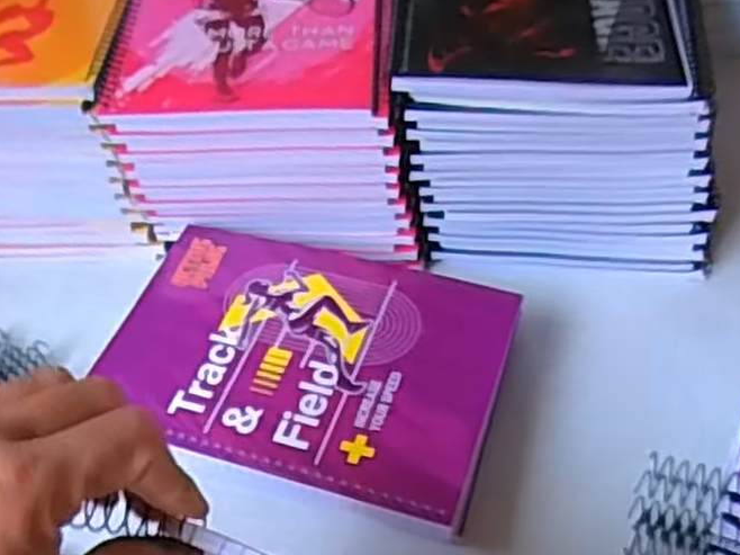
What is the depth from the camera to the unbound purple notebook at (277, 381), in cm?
44.2
